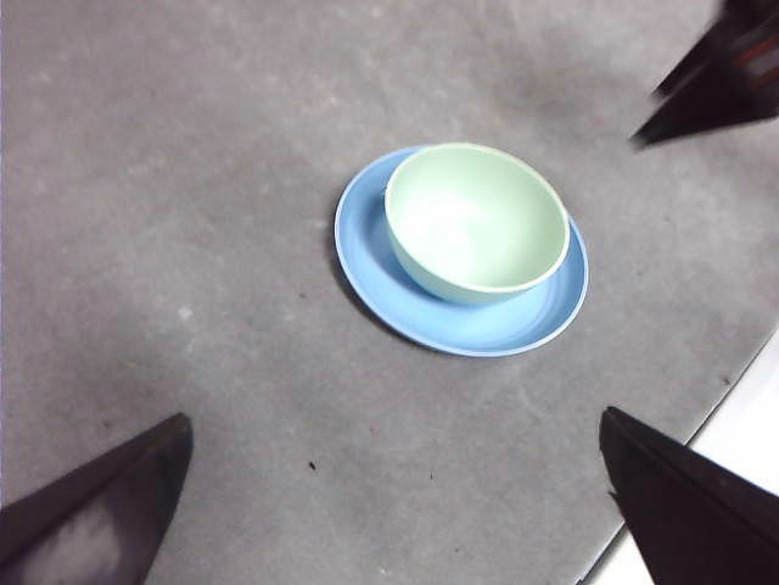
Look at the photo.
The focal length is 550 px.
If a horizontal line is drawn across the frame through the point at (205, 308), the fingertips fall below it.
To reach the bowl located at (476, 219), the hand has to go right.
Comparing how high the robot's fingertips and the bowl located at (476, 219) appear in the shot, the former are lower.
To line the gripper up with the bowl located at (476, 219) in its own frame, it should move 6.4cm right and 3.4cm down.
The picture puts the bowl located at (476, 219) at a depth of 46.5cm.
